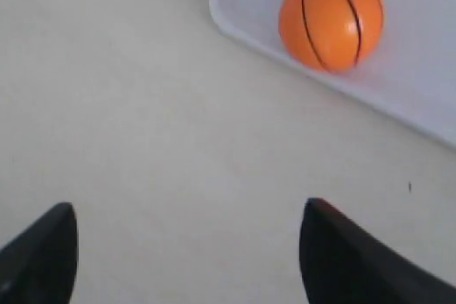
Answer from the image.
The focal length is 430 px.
To set a sponge in the same half of the image as the ball located at <331, 17>, should the robot put it in the right or left half?
Answer: right
Would the ball located at <331, 17> survive a crop that discards the left half of the image?
Answer: yes
